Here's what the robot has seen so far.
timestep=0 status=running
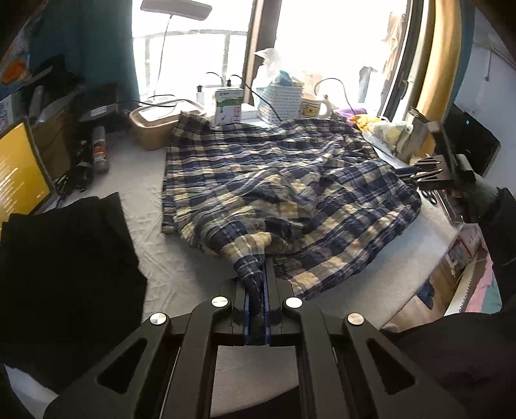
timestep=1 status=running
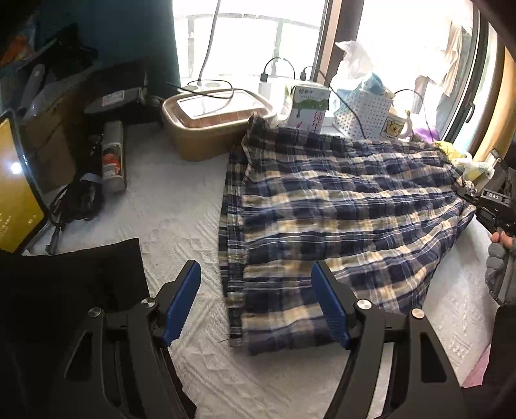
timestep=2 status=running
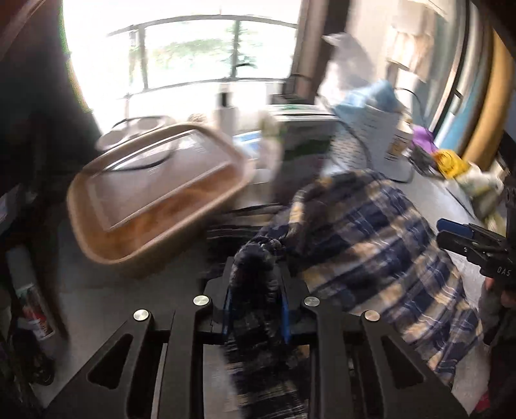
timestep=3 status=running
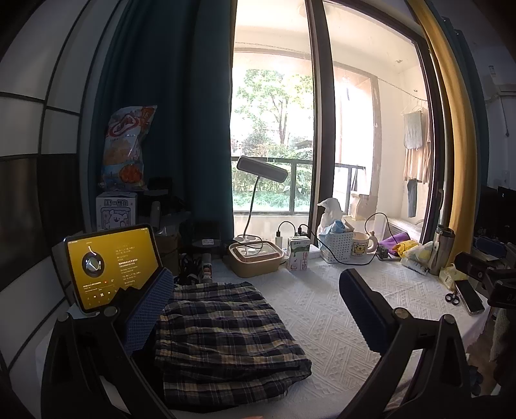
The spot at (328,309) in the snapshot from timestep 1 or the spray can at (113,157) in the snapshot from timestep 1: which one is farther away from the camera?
The spray can at (113,157) in the snapshot from timestep 1
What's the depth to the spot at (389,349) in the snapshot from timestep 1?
120 mm
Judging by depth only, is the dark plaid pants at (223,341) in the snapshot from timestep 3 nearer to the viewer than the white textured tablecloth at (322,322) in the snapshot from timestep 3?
Yes
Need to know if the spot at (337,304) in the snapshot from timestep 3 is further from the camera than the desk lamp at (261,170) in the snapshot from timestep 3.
No
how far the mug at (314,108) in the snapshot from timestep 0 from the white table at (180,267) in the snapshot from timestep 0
517 mm
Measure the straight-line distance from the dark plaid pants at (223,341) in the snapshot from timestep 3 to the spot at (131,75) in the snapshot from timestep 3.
817 mm
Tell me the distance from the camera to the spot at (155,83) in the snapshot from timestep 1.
229 mm
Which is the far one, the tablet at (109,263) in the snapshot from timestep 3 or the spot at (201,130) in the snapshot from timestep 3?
The spot at (201,130) in the snapshot from timestep 3
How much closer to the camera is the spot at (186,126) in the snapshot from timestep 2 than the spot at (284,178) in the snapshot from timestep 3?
396 mm
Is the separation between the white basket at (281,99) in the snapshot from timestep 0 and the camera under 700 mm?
Yes
